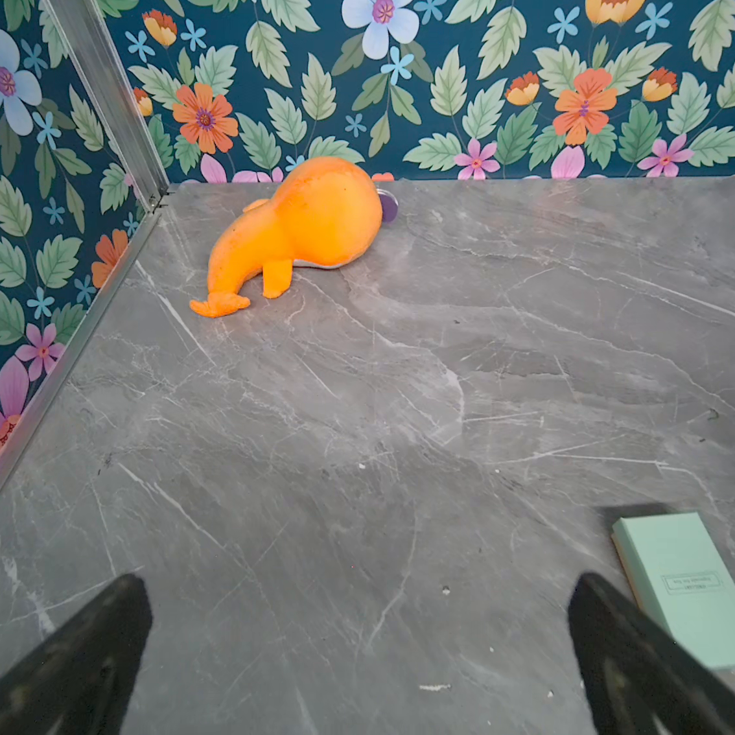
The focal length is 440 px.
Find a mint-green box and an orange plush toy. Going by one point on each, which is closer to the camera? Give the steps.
Mint-green box: at (682, 584), depth: about 26.4 cm
Orange plush toy: at (315, 225), depth: about 44.1 cm
Depths: 26.4 < 44.1
Answer: mint-green box
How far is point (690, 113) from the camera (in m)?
0.518
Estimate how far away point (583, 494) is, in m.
0.329
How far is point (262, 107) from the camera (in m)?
0.570
